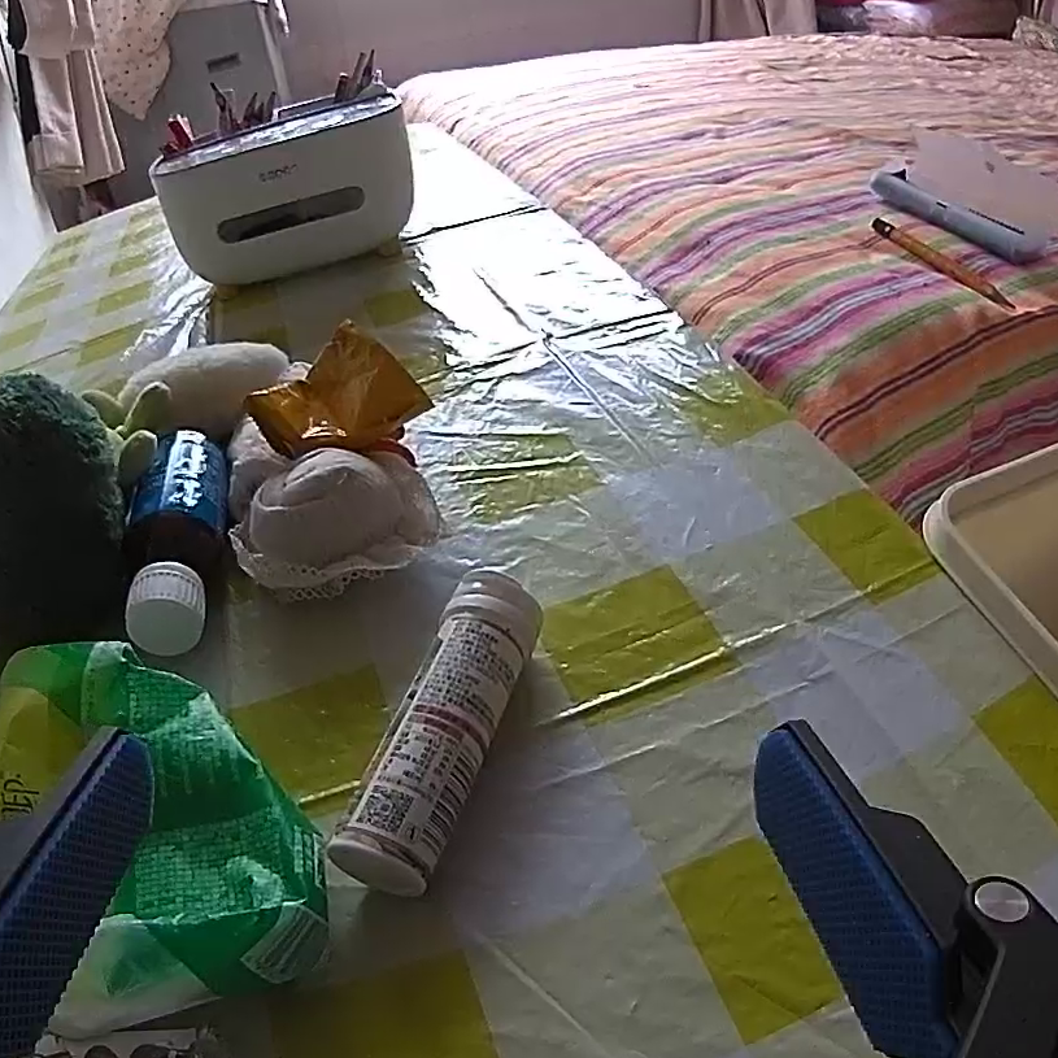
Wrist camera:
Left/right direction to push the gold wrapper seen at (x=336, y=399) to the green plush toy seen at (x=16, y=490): left.
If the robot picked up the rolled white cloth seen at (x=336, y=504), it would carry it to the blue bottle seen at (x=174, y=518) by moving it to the left in the frame.
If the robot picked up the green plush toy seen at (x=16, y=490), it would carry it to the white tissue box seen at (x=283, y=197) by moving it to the right in the frame.
